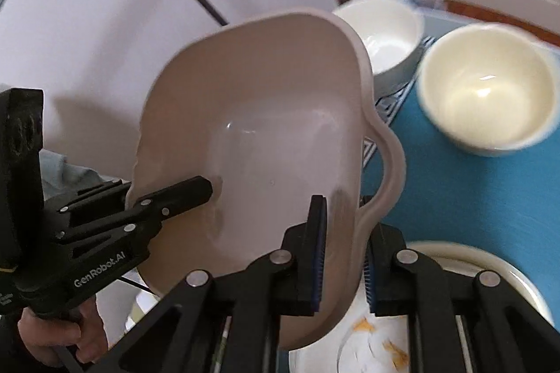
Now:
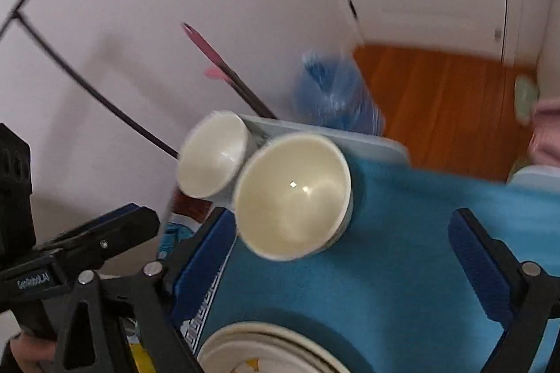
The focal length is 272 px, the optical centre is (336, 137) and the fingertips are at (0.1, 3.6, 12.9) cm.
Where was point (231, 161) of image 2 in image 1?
[398, 41]
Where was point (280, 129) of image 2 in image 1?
[449, 24]
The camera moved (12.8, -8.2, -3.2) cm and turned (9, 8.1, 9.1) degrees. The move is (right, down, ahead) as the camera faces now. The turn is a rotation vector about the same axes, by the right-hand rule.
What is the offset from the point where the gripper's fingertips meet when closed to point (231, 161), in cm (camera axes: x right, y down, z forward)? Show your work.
Match in image 1: (398, 41)
Lens distortion: too large to triangulate
Estimated depth: about 32.7 cm
Right of the camera: about -13.4 cm
Down from the camera: about 3.1 cm
From the fingertips = (right, down, depth) - fingertips = (-13.4, 3.1, 32.7) - (0.1, 3.6, 12.9) = (-13.5, -0.5, 19.8) cm
If I closed now, would that point be between the fingertips? no
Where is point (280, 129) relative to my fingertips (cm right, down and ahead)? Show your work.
Match in image 1: (449, 24)
Lens distortion: too large to triangulate
Estimated depth: about 30.4 cm
Right of the camera = (x - centre x) * depth / focal length = (280 - 336) * 30.4 / 272 = -6.3 cm
Down from the camera = (y - centre y) * depth / focal length = (129 - 137) * 30.4 / 272 = -0.9 cm
From the fingertips = (right, down, depth) - fingertips = (-6.3, -0.9, 30.4) - (0.1, 3.6, 12.9) = (-6.4, -4.5, 17.5) cm
If I closed now, would that point be between the fingertips? no
